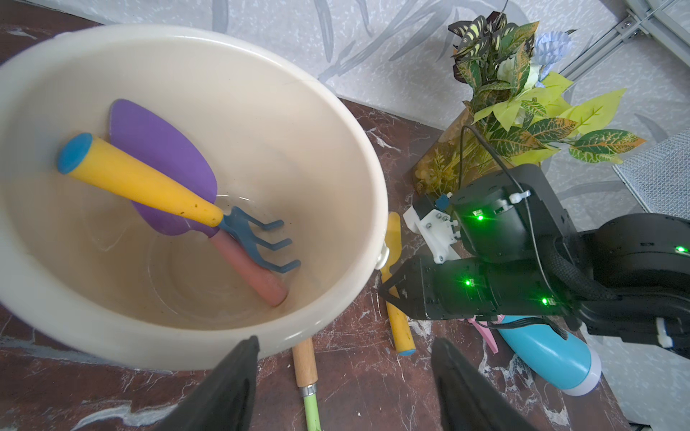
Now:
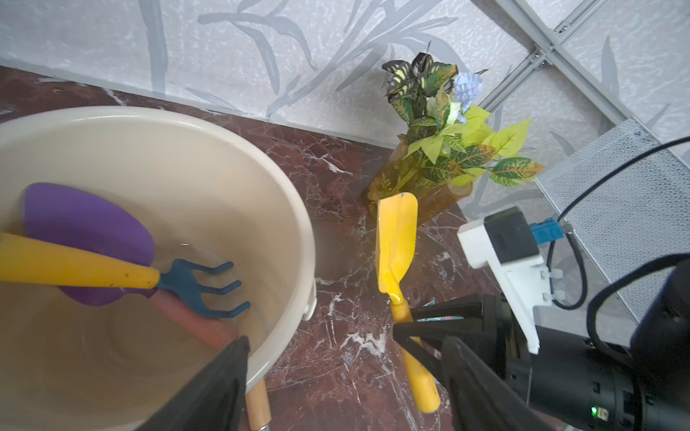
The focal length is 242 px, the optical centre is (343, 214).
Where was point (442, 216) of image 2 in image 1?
hidden
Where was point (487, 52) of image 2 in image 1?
[565, 20]
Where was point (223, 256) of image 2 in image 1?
[274, 214]
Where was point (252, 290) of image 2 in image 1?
[302, 250]
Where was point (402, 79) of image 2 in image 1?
[475, 36]
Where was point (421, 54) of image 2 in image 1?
[495, 13]
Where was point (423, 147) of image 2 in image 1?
[495, 112]
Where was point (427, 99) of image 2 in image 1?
[499, 64]
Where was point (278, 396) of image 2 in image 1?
[323, 358]
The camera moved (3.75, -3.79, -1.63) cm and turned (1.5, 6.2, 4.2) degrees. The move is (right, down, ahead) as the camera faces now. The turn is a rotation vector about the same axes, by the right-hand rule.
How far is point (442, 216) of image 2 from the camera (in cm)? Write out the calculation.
Match in image 1: hidden, so can't triangulate
Estimated depth ≈ 68.1 cm
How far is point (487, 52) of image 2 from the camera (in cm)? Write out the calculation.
Match in image 1: (565, 20)
Lens distortion: small, but non-square pixels can throw off triangulation
Estimated depth ≈ 60.7 cm
